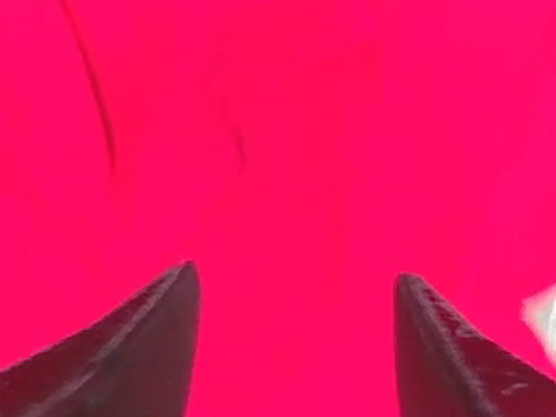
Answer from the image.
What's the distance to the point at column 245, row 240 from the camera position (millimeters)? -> 303 mm
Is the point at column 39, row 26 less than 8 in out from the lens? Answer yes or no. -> no
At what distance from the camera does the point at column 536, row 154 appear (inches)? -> 13 in
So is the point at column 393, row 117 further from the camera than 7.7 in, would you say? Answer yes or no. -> yes
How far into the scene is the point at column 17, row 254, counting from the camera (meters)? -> 0.28 m
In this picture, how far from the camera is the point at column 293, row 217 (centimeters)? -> 31 cm
